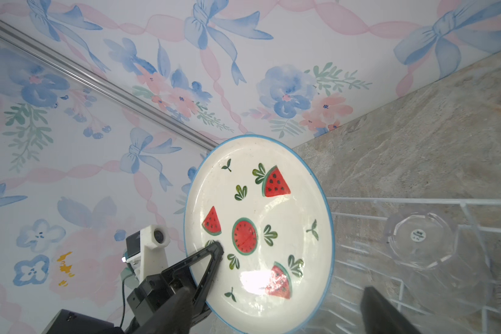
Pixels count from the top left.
Question: To grab the dish rack located at <333, 331>, do I steer left or right?
Answer: right

Question: For alignment with the dish rack located at <333, 331>, how much vertical motion in the tool frame does the gripper need (inches)? Round it. Digits only. Count up as positive.
Answer: -11

Question: which way to nudge the arm for the blue-rimmed plate located at <256, 202>, left or right
Answer: left

